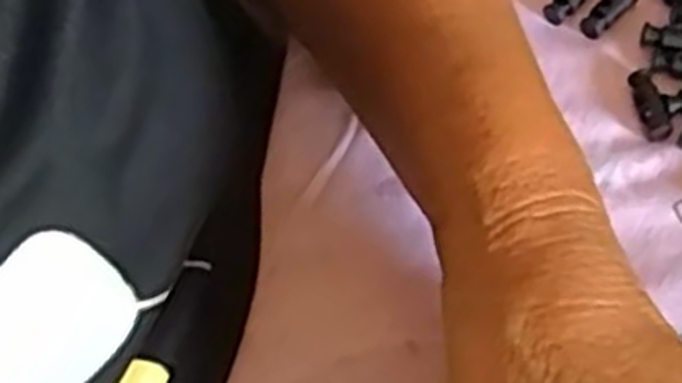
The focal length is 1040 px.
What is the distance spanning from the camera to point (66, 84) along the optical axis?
23.7cm

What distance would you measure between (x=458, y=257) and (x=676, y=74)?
0.144m

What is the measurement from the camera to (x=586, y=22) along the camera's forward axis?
361 millimetres

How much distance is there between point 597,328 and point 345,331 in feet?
0.365

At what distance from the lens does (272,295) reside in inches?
12.98

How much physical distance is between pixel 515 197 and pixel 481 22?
56 mm

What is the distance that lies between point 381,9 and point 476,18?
0.027 metres

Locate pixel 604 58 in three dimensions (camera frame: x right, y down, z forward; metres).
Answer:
(0.092, -0.047, 0.357)

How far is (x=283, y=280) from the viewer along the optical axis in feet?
1.088

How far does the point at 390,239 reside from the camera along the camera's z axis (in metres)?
0.333

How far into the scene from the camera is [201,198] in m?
0.292

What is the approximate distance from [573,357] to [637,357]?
14mm

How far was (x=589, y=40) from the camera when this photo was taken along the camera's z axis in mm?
360

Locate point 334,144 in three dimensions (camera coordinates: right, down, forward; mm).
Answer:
(-2, -15, 351)

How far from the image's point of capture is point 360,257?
332 millimetres

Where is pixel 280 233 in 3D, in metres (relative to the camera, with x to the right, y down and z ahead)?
(-0.019, 0.014, 0.339)

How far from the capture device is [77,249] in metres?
0.249
